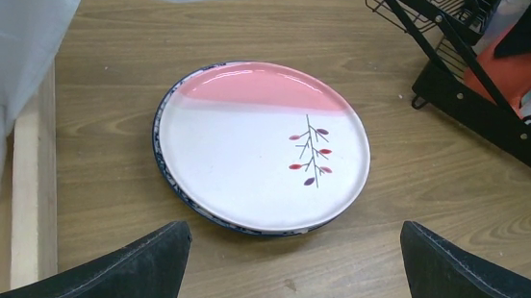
From the image, the width of the plate is estimated at 21.0 cm.
Of the plate and the worktop, the more remote from the camera is the worktop.
The Euclidean distance from the plate seen at (260, 144) to the worktop seen at (462, 197) measures 26.6 cm.
